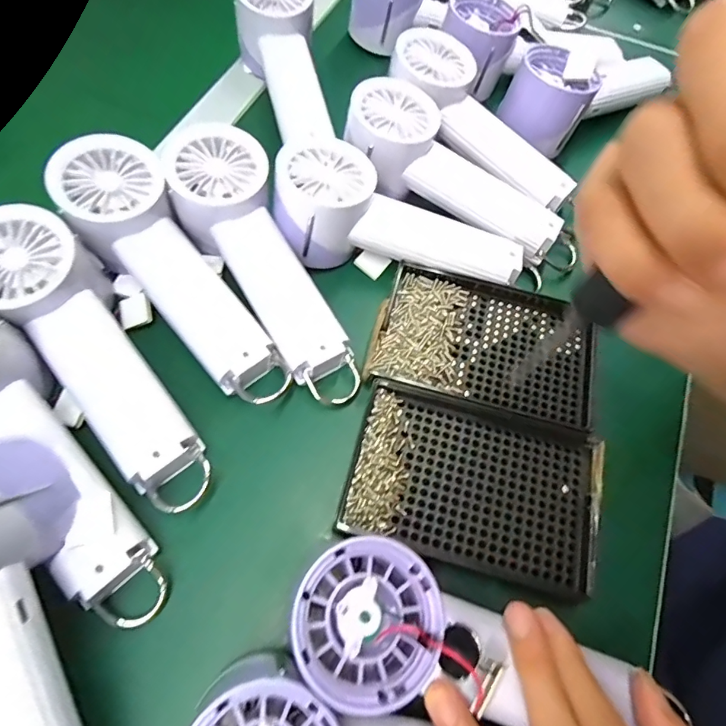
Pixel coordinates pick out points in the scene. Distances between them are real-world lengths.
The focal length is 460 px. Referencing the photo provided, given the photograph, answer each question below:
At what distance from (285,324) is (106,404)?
0.361ft

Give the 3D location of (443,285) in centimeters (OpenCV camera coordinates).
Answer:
(5.5, -5.4, 31.7)

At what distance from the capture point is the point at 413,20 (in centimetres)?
41.8

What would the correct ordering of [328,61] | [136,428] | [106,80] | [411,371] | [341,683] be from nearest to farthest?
1. [341,683]
2. [136,428]
3. [411,371]
4. [328,61]
5. [106,80]

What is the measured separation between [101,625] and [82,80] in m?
1.07

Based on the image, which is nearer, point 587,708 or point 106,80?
point 587,708

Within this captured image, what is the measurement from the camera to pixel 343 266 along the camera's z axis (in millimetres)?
333

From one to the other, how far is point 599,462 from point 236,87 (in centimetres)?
41.7

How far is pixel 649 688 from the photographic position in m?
0.20

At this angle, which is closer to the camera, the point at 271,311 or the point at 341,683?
the point at 341,683

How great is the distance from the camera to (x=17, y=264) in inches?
10.04

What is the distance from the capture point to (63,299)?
0.856 feet

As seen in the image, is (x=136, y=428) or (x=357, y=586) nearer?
(x=357, y=586)

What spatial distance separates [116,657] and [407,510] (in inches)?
6.24

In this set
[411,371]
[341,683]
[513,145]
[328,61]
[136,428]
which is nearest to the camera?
[341,683]

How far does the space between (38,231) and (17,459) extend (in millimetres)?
133

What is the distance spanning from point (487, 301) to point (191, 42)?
1018 mm

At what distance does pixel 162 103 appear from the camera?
1.01 metres

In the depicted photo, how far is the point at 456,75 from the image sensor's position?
1.140 feet

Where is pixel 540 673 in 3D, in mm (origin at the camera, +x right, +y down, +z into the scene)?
(76, 133, 198)

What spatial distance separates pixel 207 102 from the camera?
1.275 feet

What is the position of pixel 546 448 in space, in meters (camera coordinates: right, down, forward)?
(0.110, 0.051, 0.277)

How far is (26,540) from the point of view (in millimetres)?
196
